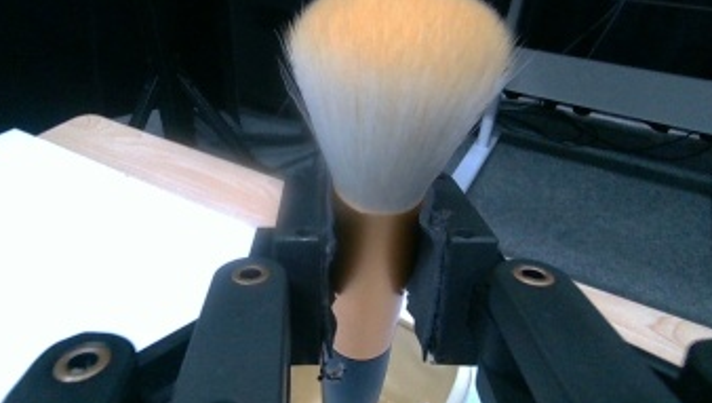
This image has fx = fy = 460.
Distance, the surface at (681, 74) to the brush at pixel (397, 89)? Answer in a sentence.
The actual distance between the surface at (681, 74) and the brush at pixel (397, 89) is close to 161.1 centimetres.

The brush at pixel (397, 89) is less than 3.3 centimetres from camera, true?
No.

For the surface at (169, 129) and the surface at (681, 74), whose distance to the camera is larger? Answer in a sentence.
Measured from the camera, the farther of the surface at (169, 129) and the surface at (681, 74) is the surface at (169, 129).

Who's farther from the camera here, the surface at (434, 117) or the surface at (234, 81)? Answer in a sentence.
Comparing the surface at (434, 117) with the surface at (234, 81), the object at greater depth is the surface at (234, 81).

